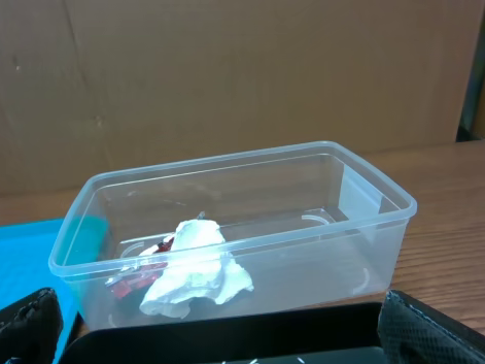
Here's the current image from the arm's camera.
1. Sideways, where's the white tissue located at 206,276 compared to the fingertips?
0.4 in left
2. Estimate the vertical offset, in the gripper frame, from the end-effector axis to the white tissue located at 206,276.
4.7 in down
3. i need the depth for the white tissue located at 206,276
11.3 in
